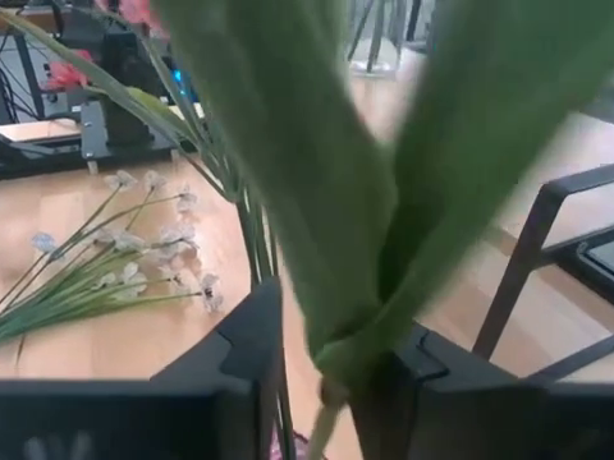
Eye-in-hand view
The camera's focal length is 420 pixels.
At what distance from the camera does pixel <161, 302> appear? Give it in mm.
348 millimetres
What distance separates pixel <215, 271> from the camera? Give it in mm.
384 millimetres
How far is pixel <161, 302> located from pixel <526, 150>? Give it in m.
0.331 metres
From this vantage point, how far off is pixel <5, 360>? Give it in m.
0.287 metres
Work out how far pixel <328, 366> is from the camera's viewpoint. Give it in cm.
8.1 centimetres
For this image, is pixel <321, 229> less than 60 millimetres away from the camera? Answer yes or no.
No
